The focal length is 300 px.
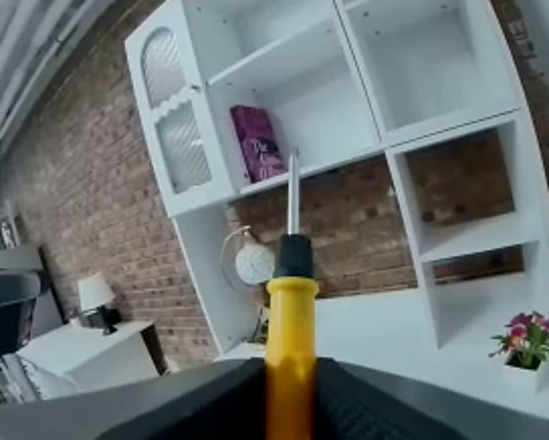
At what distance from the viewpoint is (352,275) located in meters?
1.074

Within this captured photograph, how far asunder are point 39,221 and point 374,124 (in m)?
3.058

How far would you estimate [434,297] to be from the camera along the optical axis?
2.259 feet

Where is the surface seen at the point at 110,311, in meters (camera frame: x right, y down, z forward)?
(-1.095, 0.606, 1.867)

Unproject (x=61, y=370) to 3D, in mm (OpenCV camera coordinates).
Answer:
(-1110, 772, 1326)

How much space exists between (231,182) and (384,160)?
49.4cm

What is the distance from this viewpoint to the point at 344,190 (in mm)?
1025

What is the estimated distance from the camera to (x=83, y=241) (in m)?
2.056

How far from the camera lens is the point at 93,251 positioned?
6.565 ft

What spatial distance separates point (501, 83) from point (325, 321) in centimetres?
88.8

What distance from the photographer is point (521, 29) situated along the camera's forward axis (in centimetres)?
63.4

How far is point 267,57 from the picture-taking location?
29.61 inches

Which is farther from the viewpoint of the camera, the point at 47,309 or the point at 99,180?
the point at 47,309

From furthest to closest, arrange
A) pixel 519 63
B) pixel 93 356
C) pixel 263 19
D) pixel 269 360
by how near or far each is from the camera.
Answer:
1. pixel 93 356
2. pixel 263 19
3. pixel 519 63
4. pixel 269 360

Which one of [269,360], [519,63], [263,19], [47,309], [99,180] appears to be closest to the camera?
[269,360]

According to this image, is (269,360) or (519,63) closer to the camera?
(269,360)

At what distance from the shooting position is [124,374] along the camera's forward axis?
1546mm

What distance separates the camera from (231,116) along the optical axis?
88.0cm

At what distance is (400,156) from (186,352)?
5.229 ft

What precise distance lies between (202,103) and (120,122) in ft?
3.344

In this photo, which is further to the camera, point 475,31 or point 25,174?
point 25,174

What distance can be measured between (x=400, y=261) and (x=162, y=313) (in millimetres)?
1379

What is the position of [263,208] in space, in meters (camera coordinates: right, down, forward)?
(-0.045, -0.044, 1.205)
